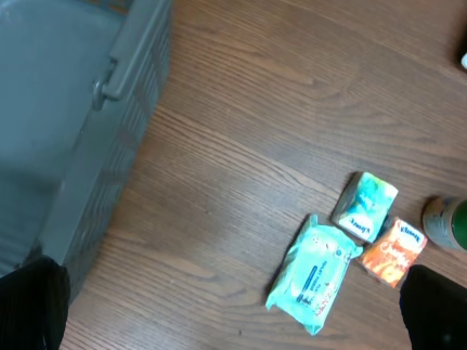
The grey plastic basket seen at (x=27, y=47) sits 44.4 cm from the gripper's fingertips.
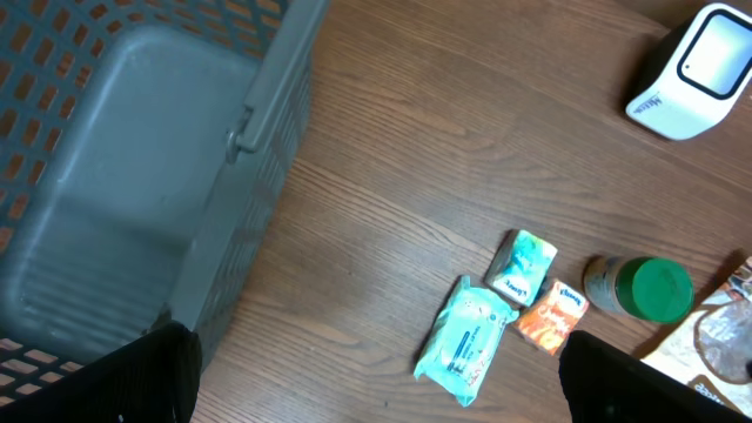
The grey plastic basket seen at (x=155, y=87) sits 44.8 cm from the gripper's fingertips.
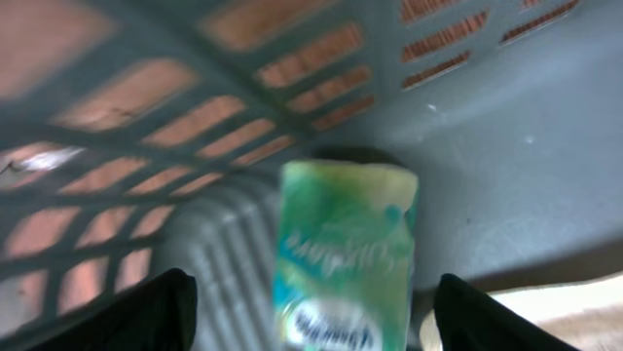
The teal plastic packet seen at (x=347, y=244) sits 2.9 cm from the gripper's fingertips.
